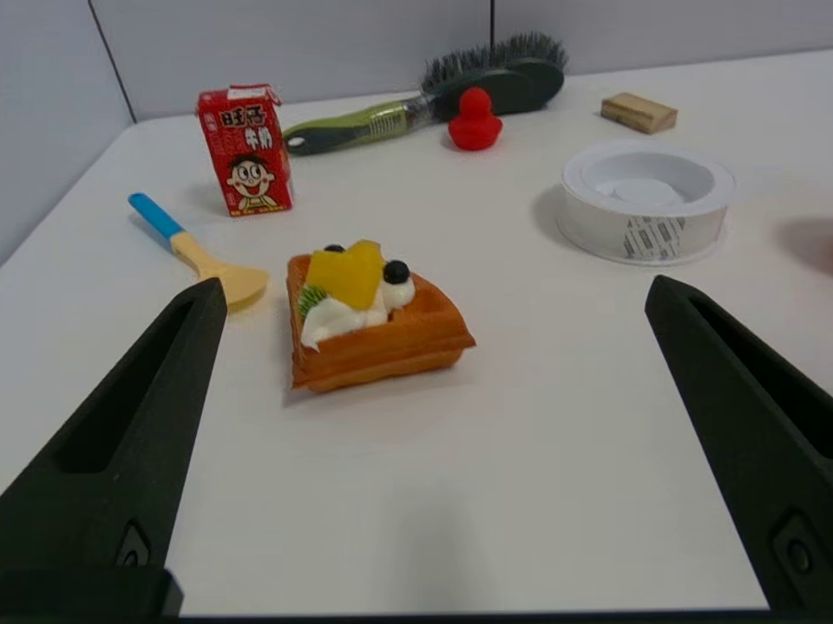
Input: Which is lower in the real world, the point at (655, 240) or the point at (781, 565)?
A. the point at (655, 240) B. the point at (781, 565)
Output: A
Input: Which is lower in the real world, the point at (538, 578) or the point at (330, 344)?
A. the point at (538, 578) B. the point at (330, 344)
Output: A
